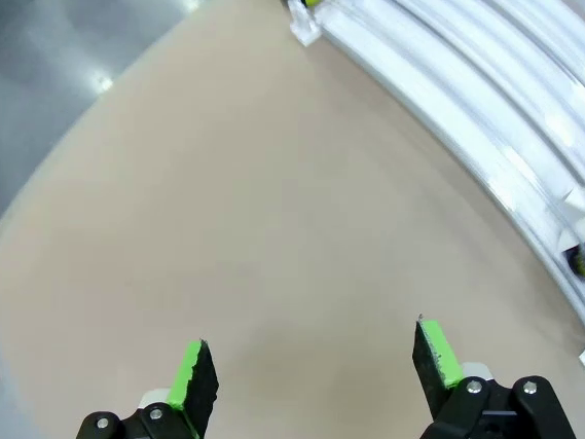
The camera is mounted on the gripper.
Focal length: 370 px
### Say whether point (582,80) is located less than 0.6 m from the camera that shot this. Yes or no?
yes

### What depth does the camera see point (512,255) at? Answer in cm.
about 24.4 cm

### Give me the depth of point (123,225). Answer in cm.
about 31.1 cm

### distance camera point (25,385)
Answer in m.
about 0.316 m

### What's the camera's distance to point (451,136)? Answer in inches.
about 10.2 in

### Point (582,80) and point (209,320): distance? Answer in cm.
about 38.4 cm

